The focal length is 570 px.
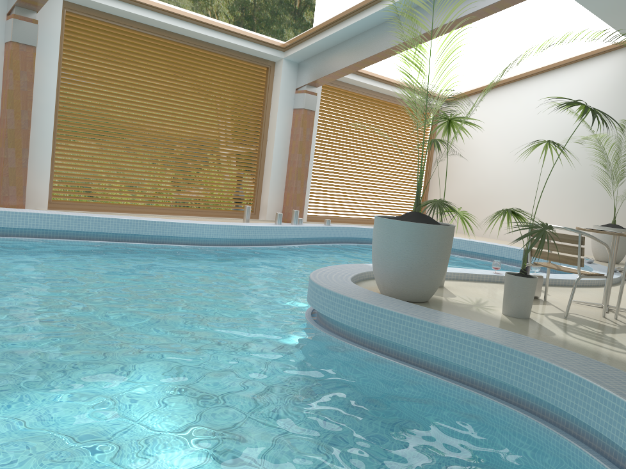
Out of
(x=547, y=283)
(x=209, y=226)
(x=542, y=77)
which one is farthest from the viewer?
(x=542, y=77)

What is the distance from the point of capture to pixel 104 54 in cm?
879

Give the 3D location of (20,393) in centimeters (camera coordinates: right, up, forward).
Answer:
(-136, -74, 265)

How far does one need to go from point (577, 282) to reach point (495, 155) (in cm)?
911

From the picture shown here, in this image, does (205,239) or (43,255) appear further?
(205,239)

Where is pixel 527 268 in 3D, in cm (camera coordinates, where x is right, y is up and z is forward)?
(242, -38, 640)

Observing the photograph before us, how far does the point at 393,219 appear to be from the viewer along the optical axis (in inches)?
173

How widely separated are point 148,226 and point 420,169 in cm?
450

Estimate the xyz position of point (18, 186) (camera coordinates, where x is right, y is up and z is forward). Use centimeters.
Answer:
(-391, 64, 756)

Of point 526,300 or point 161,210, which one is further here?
point 161,210

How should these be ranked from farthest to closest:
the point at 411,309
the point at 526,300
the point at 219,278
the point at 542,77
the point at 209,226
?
the point at 542,77 > the point at 209,226 > the point at 219,278 > the point at 526,300 > the point at 411,309

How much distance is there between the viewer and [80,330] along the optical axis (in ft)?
12.1

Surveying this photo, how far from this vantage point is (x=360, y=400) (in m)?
3.03

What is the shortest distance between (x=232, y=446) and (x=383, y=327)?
1693mm

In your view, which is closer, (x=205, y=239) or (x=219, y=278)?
(x=219, y=278)

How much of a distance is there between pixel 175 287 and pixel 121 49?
5.31m

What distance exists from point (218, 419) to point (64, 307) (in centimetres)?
213

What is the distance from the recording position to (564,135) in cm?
1202

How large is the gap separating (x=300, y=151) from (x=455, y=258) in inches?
139

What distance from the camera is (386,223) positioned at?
4.46 meters

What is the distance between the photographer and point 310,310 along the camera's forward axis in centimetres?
494

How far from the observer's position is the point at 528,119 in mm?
12626

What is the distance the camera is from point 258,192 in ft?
35.8
